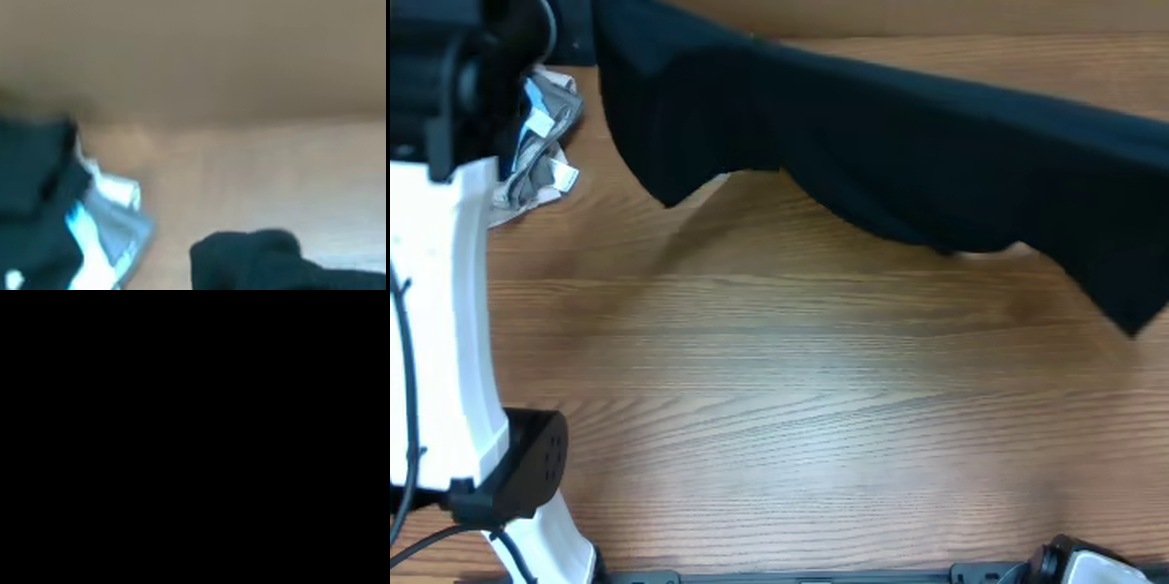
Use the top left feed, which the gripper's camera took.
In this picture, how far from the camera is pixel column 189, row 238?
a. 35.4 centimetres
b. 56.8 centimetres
b
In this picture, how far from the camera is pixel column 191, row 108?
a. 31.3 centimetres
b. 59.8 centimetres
b
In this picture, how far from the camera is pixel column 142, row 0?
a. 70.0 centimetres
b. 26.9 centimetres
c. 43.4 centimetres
c
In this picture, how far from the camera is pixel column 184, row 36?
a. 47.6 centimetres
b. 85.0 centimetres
a
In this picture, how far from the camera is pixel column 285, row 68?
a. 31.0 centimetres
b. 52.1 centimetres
b
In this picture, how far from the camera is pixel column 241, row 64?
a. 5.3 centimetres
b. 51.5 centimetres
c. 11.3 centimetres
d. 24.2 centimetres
b
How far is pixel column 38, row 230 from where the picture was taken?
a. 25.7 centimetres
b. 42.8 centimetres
b
